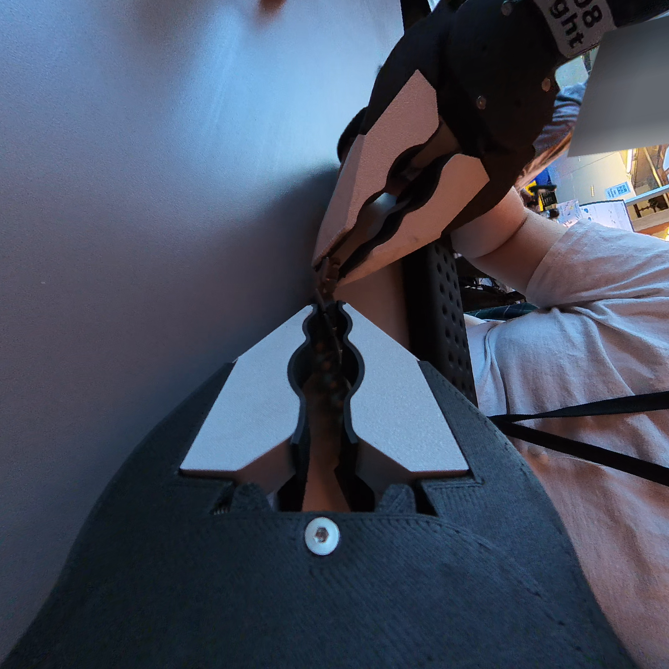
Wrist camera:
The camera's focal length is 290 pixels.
The camera sees pixel column 622, row 256 at a depth of 33 centimeters.
Measured from the camera, pixel column 196, row 329 is 11 centimeters away.
A string stretched from pixel column 574, row 46 to pixel column 636, row 6 would measure 3 centimeters.
The straight-line distance between pixel column 196, row 329 and pixel column 316, row 71 is 24 centimeters.
The distance between the lens and pixel column 574, row 46 is 14 centimeters.
Of pixel column 636, row 6 and pixel column 473, row 306, the shallower in depth is pixel column 636, row 6.
Checking pixel column 66, row 359 against pixel column 316, row 71, the farther from the camera turns out to be pixel column 316, row 71.
